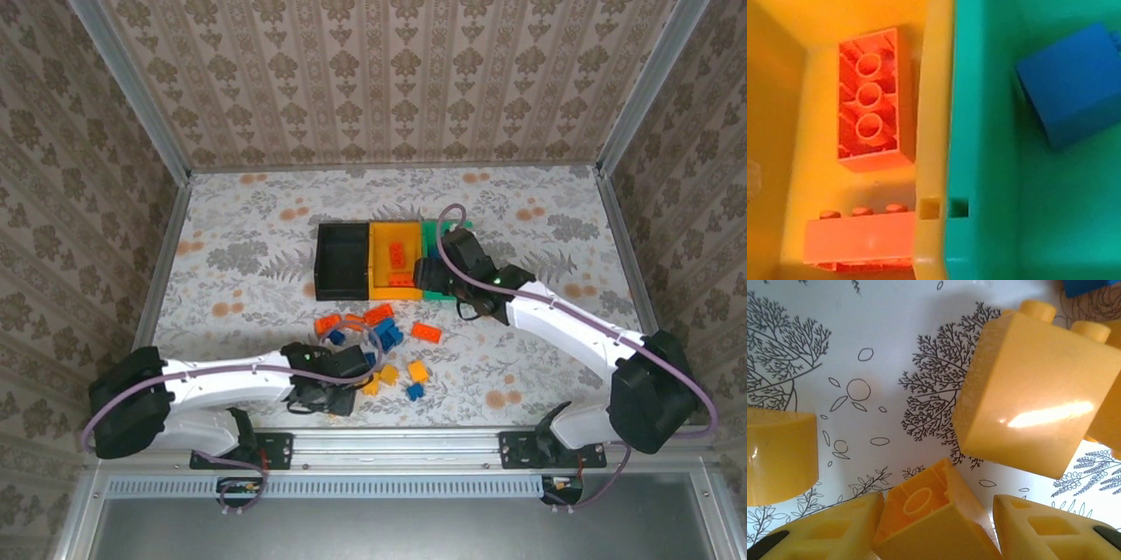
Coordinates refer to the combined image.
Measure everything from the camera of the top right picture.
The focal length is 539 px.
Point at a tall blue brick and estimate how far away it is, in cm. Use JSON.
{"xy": [1077, 84], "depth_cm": 21.1}
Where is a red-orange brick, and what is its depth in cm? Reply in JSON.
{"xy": [871, 91], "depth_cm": 25.6}
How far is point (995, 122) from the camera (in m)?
0.189
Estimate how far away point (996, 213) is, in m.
0.189
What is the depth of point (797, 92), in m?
0.285
